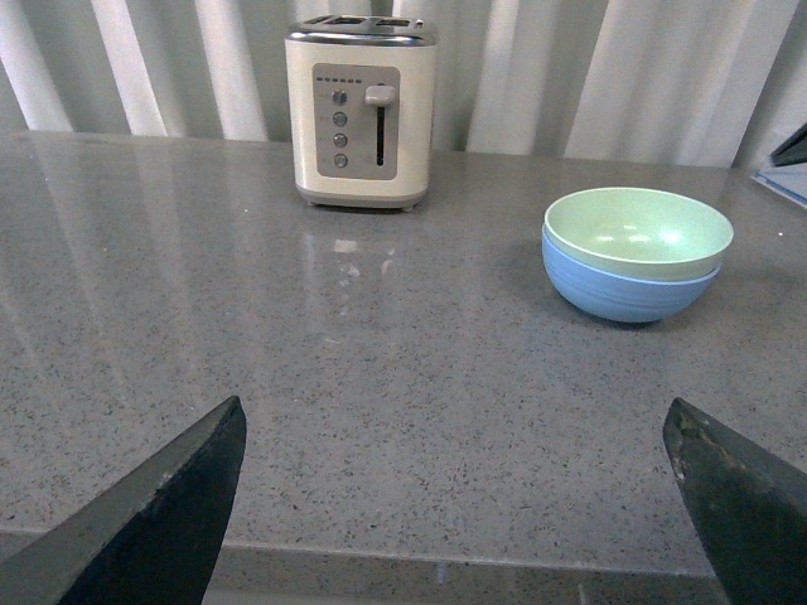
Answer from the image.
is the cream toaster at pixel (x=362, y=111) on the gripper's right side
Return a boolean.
false
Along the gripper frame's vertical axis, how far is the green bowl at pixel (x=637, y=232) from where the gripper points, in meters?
down by 0.092
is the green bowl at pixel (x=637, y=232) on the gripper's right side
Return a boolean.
true
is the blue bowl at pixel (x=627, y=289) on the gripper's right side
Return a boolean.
true
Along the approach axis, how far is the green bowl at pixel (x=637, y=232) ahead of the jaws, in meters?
0.339
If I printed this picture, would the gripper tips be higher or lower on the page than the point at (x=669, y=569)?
higher
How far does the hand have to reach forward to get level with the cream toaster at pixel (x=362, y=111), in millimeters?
441
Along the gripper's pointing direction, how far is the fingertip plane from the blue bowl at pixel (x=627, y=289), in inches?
9.0
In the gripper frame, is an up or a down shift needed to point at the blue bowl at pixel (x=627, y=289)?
down
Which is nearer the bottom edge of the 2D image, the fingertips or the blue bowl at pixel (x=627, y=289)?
the fingertips
